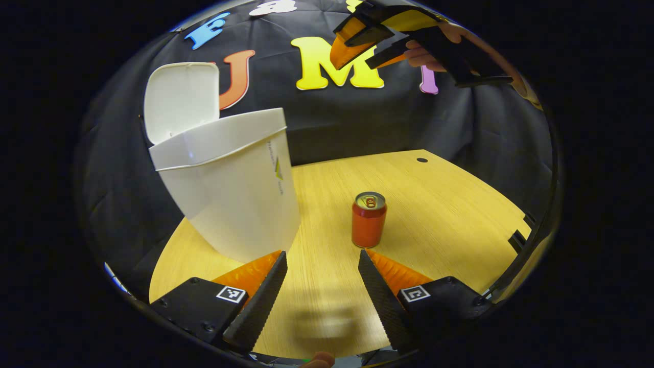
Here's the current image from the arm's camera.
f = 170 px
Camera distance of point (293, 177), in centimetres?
approx. 58.0 centimetres
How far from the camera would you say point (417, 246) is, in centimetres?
approx. 26.9 centimetres
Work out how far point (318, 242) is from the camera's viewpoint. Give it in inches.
approx. 12.5 inches
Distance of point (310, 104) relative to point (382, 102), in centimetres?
approx. 28.6 centimetres
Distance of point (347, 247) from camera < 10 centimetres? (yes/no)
no
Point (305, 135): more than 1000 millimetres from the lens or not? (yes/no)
no
